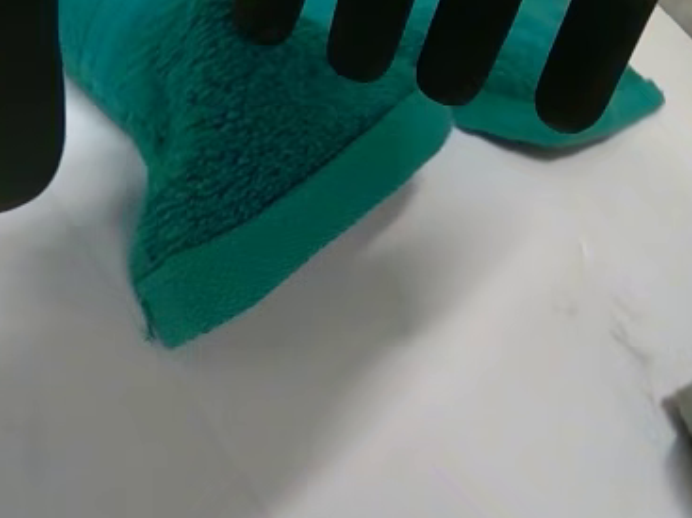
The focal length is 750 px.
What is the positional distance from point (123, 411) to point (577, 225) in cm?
20.0

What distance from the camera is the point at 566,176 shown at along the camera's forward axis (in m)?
0.309

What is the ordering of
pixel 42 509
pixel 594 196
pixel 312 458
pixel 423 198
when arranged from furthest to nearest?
pixel 594 196 > pixel 423 198 > pixel 312 458 > pixel 42 509

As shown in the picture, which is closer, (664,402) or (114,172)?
(114,172)

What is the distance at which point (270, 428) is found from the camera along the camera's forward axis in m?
0.164

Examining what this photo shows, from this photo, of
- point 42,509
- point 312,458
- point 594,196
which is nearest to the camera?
point 42,509

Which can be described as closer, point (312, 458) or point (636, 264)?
point (312, 458)

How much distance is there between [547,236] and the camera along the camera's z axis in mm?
272

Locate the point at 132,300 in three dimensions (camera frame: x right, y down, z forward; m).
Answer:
(-0.045, 0.009, 0.157)

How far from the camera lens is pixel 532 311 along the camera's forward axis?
0.796 ft

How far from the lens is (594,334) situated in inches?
10.05

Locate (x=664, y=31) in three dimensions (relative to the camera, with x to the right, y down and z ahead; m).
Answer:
(0.230, -0.165, 0.537)

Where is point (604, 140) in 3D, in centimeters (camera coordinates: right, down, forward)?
(12.1, -5.6, 35.2)

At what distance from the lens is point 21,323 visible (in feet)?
0.465

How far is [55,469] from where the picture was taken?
13.4 centimetres

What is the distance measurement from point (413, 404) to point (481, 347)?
0.036 meters

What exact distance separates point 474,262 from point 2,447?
0.151 m

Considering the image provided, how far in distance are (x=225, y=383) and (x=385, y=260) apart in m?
0.070

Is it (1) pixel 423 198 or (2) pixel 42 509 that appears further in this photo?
(1) pixel 423 198

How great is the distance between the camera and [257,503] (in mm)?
154

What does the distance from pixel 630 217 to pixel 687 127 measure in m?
0.147

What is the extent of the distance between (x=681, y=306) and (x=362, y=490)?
18.4 centimetres

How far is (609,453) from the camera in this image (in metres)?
0.226
